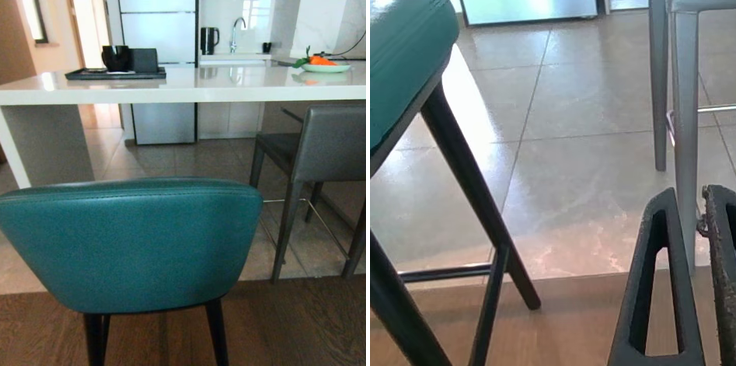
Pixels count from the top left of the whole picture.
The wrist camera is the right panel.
distance to the spot at [633, 25] minus distance to the spot at [449, 305] ... 1.31 meters
distance to the spot at [510, 146] minus distance to the spot at [695, 63] ... 0.81 meters
distance to the spot at [498, 127] minus distance to the spot at [423, 344] ... 1.15 meters
viewer distance to the spot at [599, 115] ... 1.69 meters
Euclidean the spot at [599, 115]–the spot at [423, 344] ... 1.22 meters
the spot at [498, 127] to the spot at [449, 305] straight line ... 0.78 meters
